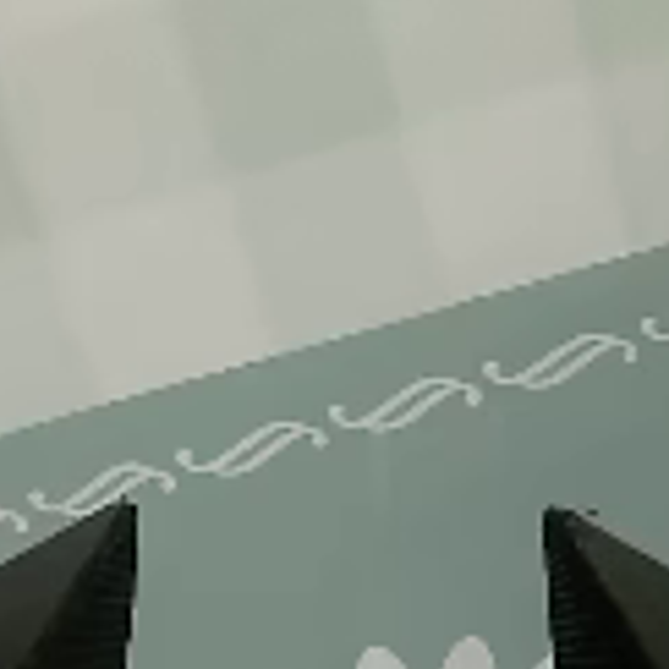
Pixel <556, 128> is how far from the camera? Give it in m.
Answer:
0.267
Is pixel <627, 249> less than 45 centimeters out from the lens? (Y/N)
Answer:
Y
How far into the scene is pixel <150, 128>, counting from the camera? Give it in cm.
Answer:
26.9
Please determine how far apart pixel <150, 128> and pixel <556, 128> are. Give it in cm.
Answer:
8.2
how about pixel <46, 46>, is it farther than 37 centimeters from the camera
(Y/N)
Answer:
N
